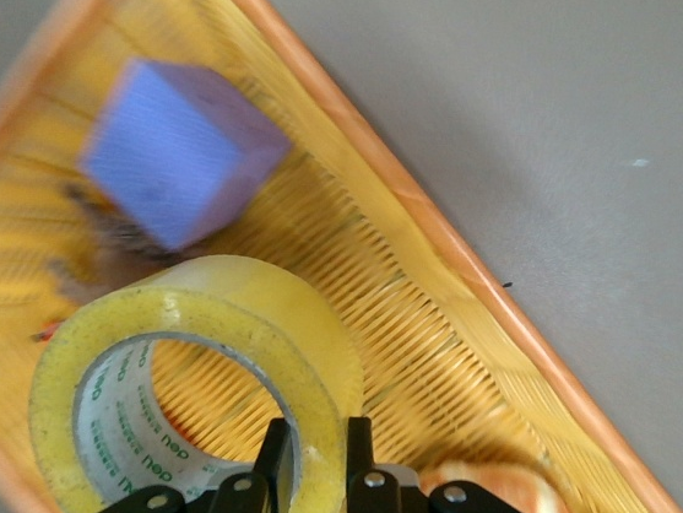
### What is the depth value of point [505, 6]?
22.9cm.

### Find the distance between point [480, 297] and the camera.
19.6cm.

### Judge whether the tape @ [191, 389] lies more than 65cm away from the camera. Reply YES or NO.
NO.

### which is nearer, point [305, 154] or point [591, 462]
Point [591, 462].

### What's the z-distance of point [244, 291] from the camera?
14.6cm.

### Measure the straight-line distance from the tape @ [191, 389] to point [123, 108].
17.6cm.

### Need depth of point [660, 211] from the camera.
22.9cm.

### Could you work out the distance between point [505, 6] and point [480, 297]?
14.4cm.

